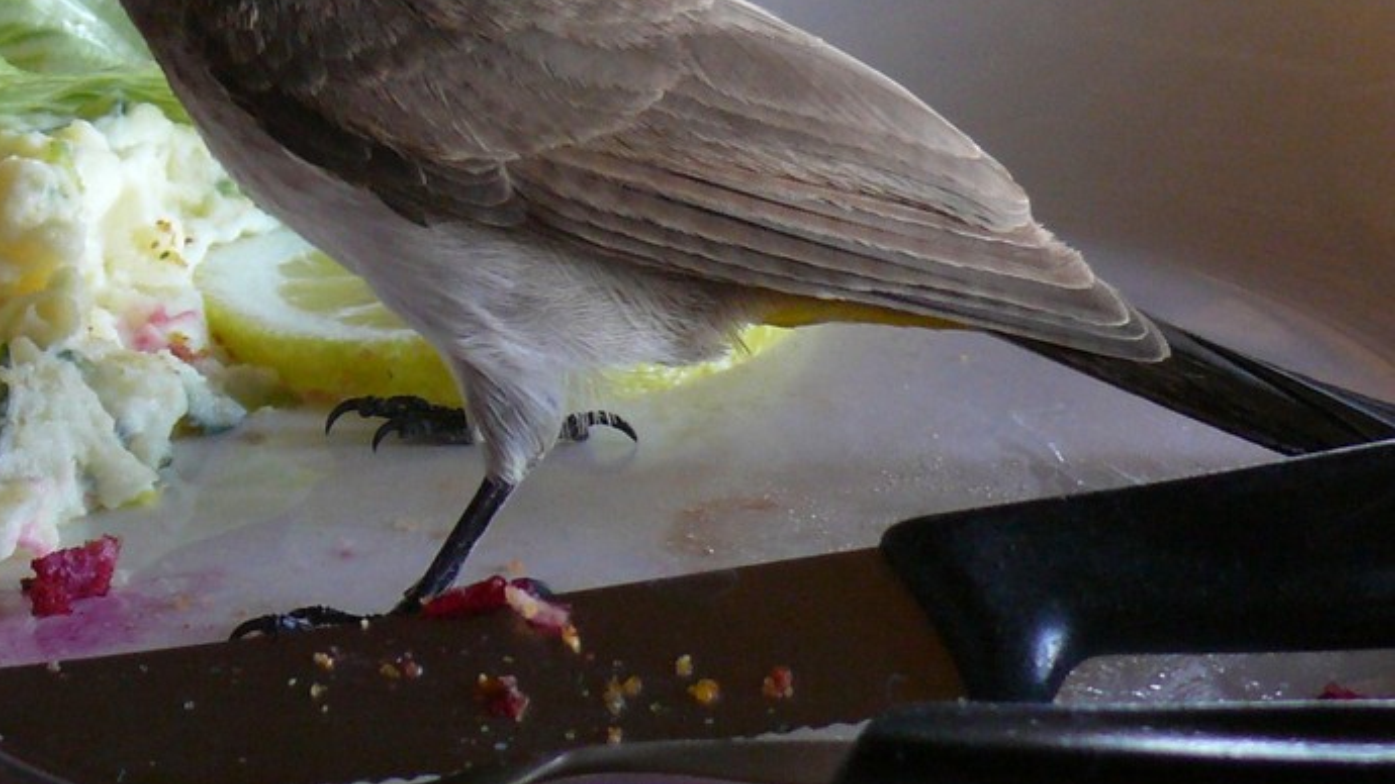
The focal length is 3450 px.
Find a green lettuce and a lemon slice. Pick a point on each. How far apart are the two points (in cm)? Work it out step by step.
Green lettuce: pixel (39, 37), depth ≈ 41.7 cm
Lemon slice: pixel (348, 328), depth ≈ 38.6 cm
Offset in the image plane ≈ 5.0 cm
Depth offset = 41.7 - 38.6 = 3.1 cm
Distance = √(offset in the image plane² + depth offset²) = √(5.0² + 3.1²) = 5.9 cm
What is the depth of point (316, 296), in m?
0.393
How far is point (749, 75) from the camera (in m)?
0.355
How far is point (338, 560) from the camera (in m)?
0.364
